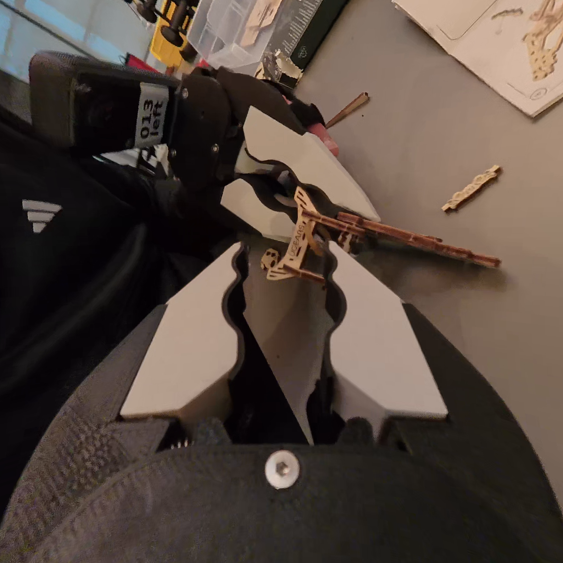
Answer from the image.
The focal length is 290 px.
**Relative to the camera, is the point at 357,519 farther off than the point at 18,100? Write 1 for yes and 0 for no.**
0

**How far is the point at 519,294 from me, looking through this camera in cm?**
12.8 cm

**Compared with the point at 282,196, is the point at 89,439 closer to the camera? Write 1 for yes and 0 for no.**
1

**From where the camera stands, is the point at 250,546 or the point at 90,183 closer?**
The point at 250,546

